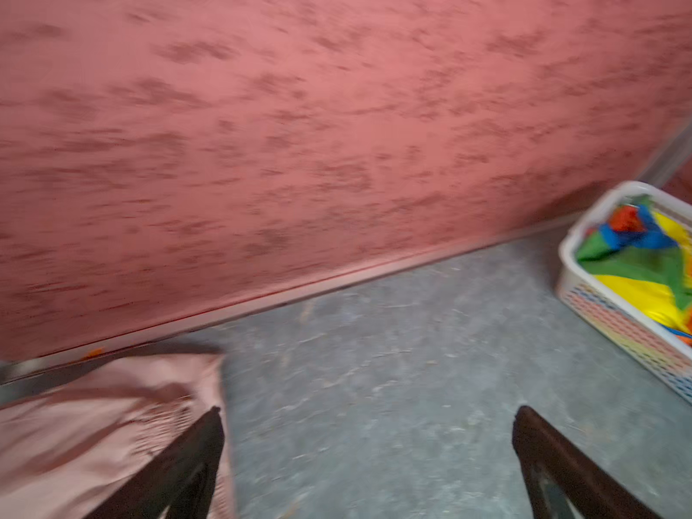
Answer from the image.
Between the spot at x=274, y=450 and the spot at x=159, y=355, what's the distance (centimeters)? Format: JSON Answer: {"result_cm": 19.8}
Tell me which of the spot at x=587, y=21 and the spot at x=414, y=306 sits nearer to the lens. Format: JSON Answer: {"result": "spot at x=587, y=21"}
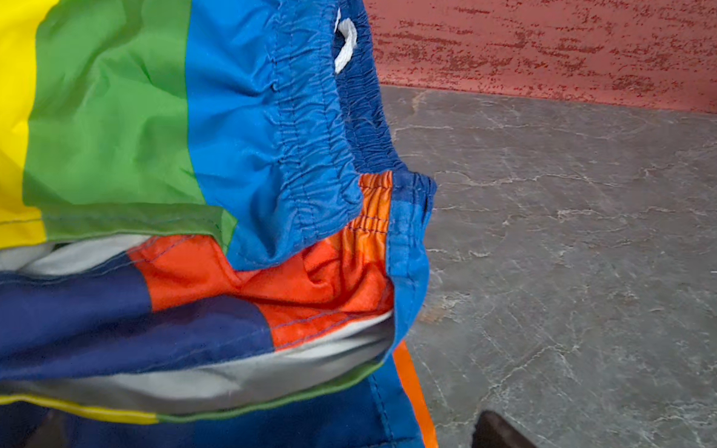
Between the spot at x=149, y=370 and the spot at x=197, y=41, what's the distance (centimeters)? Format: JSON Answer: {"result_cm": 12.3}
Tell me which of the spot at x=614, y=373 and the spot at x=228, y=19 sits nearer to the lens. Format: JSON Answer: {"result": "spot at x=228, y=19"}
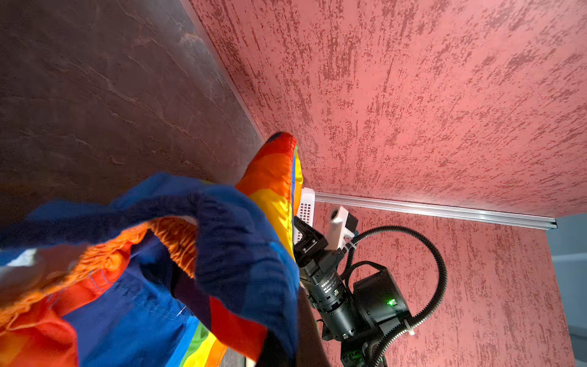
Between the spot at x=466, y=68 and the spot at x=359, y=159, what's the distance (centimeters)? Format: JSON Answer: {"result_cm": 30.8}
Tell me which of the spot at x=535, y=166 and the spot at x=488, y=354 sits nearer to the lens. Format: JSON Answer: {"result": "spot at x=535, y=166"}
